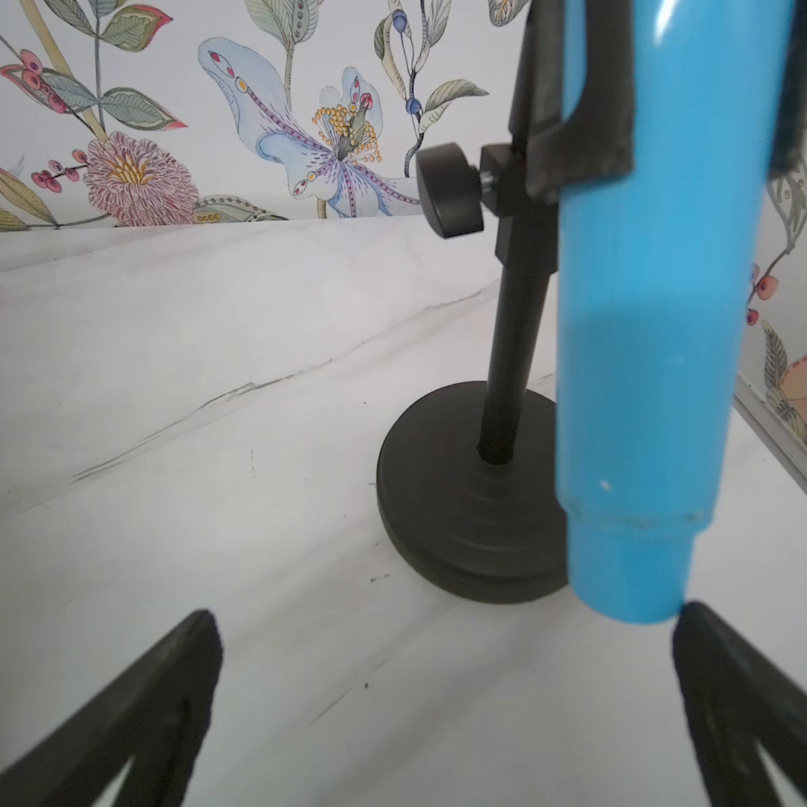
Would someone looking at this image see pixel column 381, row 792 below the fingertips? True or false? True.
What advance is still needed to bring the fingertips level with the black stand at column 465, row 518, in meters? Close to 0.088 meters.
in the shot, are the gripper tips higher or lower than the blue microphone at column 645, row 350 The gripper tips are lower in the shot.
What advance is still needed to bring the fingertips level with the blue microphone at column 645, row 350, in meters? Close to 0.010 meters.
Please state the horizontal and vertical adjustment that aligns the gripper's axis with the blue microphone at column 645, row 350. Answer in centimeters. It's 3.5 centimeters to the right and 5.8 centimeters up.
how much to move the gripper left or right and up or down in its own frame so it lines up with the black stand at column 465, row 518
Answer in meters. To line the gripper up with the black stand at column 465, row 518 in its own frame, it should move 0.010 meters to the right and 0.046 meters down.
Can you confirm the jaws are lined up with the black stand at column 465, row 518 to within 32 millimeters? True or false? false
